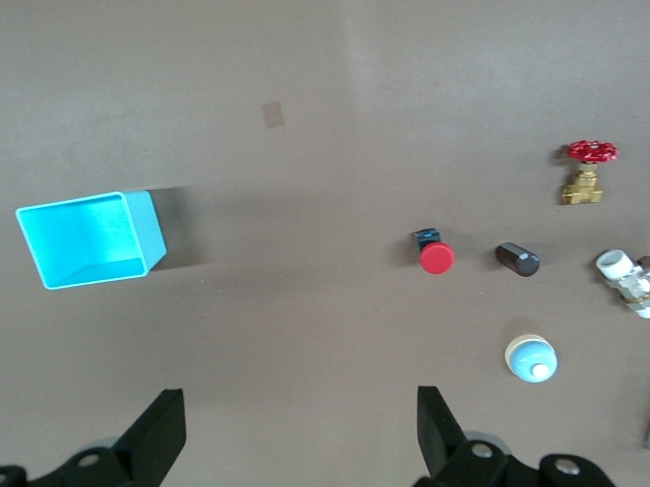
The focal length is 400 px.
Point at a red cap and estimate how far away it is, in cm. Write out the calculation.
Pixel: (437, 256)
Edges: (420, 257), (454, 257)
Size in the image = 454 - 420 = 34 px
Physical size ~ 3.8 cm
Depth = focal length * physical size / size in the image = 400 * 3.8 / 34 = 44.7 cm
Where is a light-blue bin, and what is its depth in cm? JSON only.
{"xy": [103, 237], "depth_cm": 55.6}
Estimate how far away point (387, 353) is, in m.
0.57
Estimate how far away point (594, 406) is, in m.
0.57
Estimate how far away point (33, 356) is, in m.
0.62
